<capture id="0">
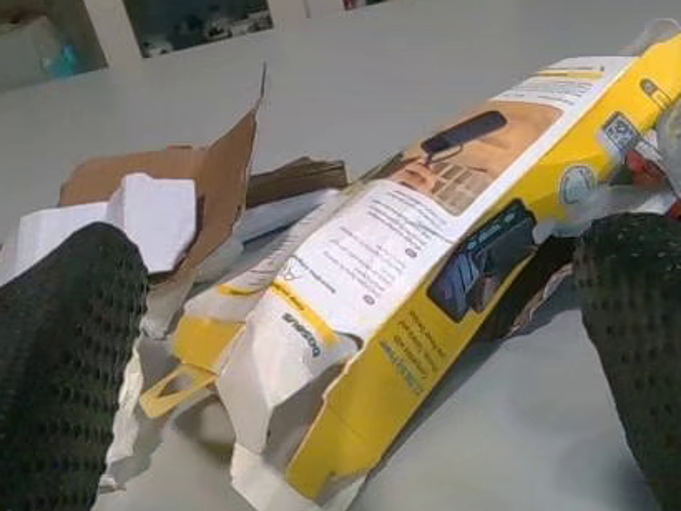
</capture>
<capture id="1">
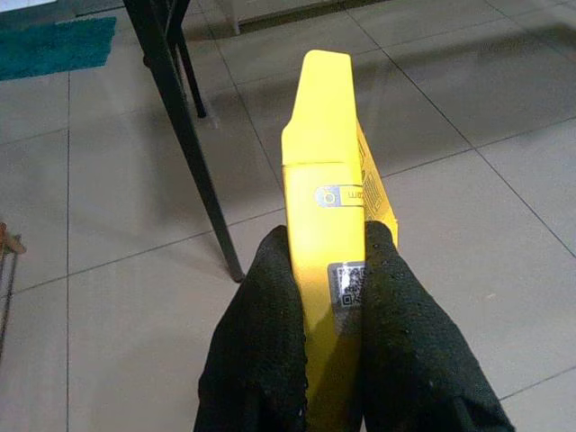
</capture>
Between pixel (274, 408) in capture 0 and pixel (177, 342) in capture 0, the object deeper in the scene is pixel (177, 342) in capture 0.
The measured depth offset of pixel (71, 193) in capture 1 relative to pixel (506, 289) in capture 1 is 187 mm.
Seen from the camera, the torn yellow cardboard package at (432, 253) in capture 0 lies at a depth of 215 mm.
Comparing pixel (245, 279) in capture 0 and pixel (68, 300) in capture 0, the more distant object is pixel (245, 279) in capture 0.
